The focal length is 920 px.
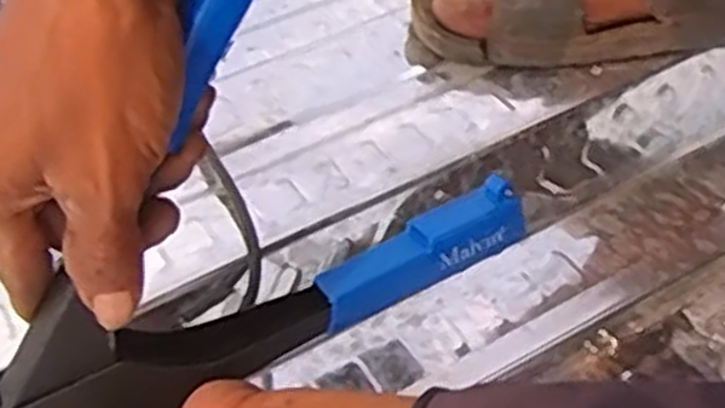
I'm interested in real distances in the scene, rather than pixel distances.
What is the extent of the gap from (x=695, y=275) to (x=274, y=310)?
241mm

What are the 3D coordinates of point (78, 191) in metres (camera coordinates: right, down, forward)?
(-0.083, -0.004, 0.261)

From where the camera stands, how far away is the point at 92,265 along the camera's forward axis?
0.28 metres

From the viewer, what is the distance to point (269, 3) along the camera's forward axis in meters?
0.66

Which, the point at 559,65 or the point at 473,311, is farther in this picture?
the point at 559,65

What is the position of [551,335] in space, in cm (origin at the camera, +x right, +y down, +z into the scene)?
(9.5, 6.8, 47.8)

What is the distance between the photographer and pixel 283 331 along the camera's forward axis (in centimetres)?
36.5

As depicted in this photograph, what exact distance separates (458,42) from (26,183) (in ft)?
1.08

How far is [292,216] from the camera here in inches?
18.31

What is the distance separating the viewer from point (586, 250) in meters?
0.51

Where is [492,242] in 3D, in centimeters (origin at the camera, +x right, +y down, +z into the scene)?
(5.4, 1.7, 39.8)

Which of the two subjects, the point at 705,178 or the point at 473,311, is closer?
the point at 473,311

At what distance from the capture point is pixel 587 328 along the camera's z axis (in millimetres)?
471

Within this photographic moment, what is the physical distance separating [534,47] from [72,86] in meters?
0.34

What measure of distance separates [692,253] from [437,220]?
187 mm

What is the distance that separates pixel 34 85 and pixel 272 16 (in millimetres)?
419

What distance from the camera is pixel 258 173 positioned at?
0.48 meters

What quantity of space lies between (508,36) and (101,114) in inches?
12.68

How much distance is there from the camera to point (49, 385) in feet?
1.04

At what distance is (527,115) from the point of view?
519 mm
